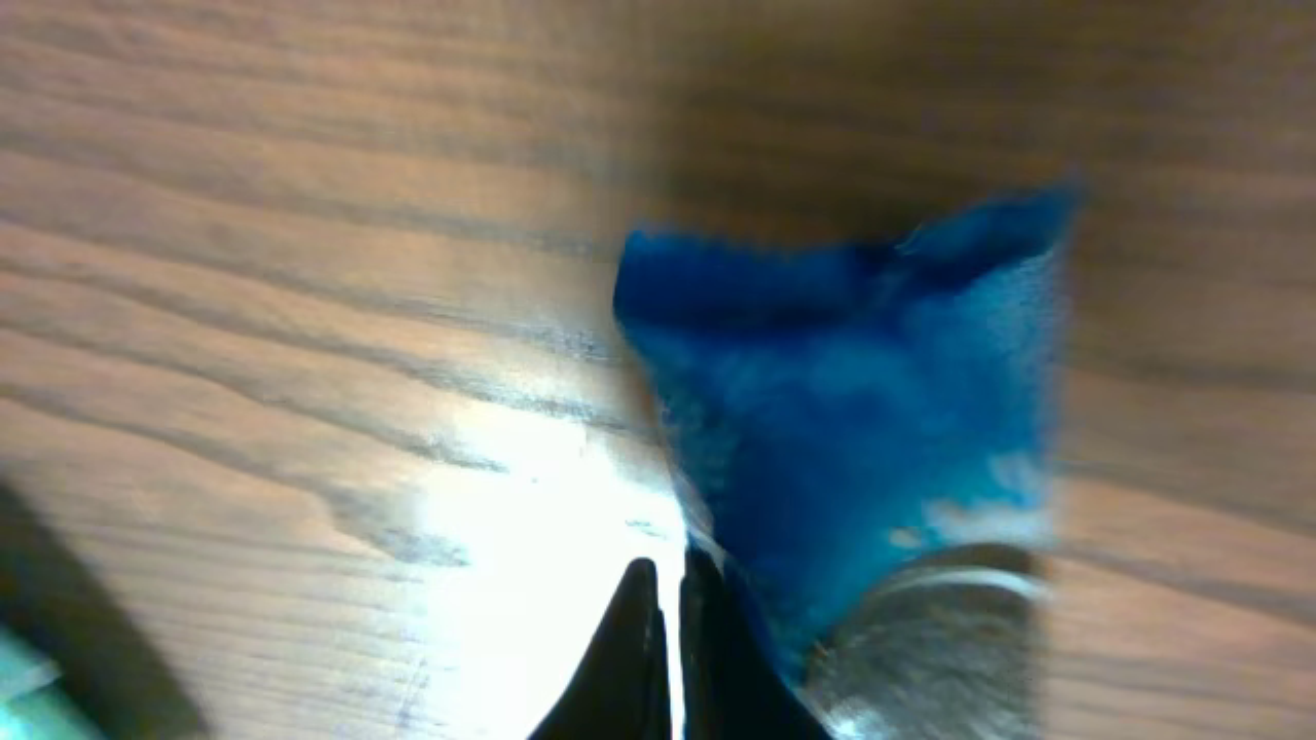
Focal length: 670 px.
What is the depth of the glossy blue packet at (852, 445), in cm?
10.8
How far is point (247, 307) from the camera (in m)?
0.116
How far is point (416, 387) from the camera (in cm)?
11.6
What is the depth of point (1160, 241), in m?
0.097
